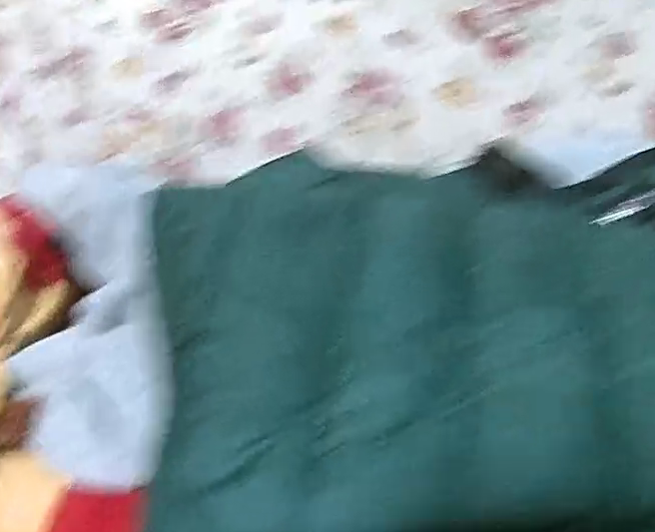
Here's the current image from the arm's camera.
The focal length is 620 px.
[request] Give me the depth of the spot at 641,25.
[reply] Seen from the camera, the spot at 641,25 lies at a depth of 0.368 metres.
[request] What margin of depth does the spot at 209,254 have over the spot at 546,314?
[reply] Behind the spot at 546,314, at a greater camera distance, sits the spot at 209,254, by 0.035 metres.
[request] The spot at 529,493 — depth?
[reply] The depth of the spot at 529,493 is 0.162 metres.
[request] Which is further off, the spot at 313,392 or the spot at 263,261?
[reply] As for the spot at 313,392 and the spot at 263,261, the farther away is the spot at 263,261.
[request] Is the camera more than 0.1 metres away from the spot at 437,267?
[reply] Yep.
